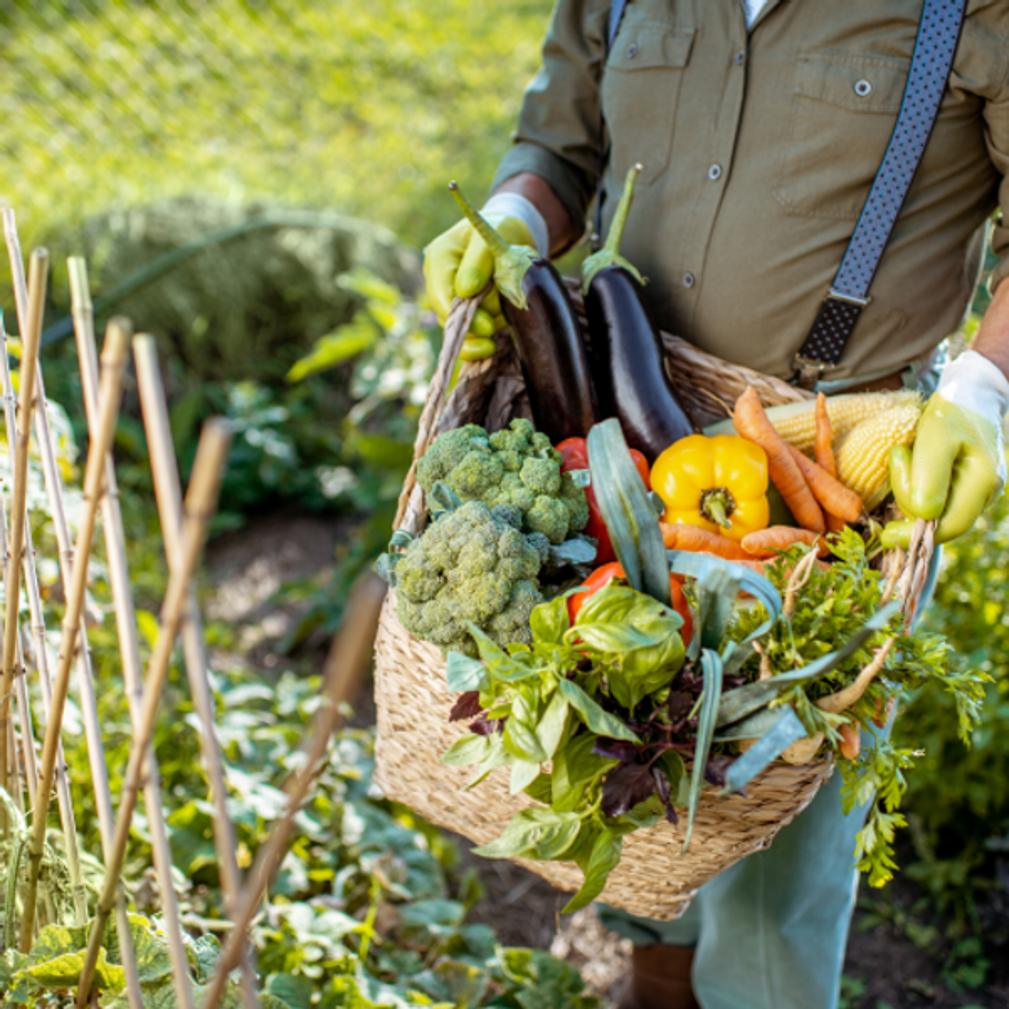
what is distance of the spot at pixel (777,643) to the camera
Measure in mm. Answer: ~961 millimeters.
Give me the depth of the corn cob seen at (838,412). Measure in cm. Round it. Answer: ~123 centimeters.
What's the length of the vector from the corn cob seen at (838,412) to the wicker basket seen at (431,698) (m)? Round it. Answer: ~0.46 meters.
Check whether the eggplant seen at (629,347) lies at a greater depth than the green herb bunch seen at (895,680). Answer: Yes.
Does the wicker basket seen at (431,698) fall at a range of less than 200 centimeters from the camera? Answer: Yes.
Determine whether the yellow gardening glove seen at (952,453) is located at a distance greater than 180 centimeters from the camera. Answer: No.
